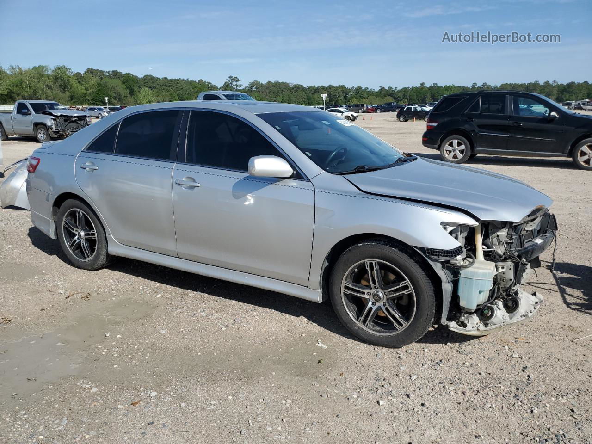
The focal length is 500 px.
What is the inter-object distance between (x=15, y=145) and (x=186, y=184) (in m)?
19.5

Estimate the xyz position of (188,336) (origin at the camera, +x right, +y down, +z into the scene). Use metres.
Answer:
(-0.85, 0.91, 4.01)

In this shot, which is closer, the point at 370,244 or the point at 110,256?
the point at 370,244

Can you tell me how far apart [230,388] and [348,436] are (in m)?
0.88

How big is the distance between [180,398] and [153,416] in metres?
0.22

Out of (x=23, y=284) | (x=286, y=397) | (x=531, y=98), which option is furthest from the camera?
(x=531, y=98)

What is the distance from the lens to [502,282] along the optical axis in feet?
11.8

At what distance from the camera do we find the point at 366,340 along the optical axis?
381 cm

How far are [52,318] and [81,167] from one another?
156 centimetres

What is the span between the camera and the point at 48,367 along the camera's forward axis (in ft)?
11.8

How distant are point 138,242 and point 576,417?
3.78 metres

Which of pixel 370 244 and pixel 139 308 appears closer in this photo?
pixel 370 244

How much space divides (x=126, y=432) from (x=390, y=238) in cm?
209

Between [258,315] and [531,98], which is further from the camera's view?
[531,98]

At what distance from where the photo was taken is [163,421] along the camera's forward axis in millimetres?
2971

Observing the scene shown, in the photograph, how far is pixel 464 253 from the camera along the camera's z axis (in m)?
3.46

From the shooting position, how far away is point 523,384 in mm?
3264

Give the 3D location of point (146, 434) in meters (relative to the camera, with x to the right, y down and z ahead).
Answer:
(-0.84, 1.20, 2.86)

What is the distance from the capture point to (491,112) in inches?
508

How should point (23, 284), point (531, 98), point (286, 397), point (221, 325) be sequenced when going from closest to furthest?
point (286, 397)
point (221, 325)
point (23, 284)
point (531, 98)

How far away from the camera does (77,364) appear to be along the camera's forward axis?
143 inches

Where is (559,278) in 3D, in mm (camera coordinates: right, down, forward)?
(2626, 564, 5023)

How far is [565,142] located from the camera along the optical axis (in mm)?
12172
